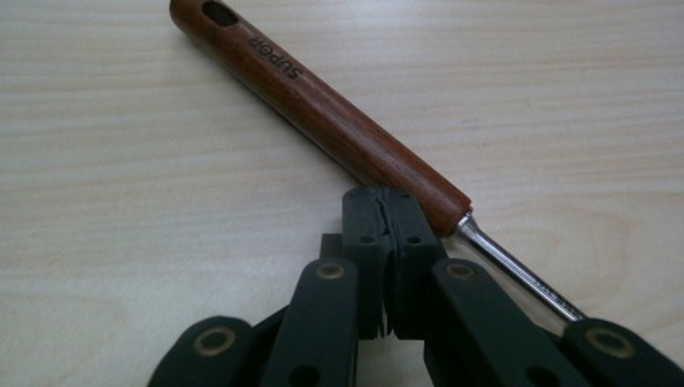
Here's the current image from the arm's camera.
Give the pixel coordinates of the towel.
Not in the image
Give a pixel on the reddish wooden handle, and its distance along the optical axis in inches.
<323, 113>, 4.2 inches
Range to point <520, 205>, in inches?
4.9 inches
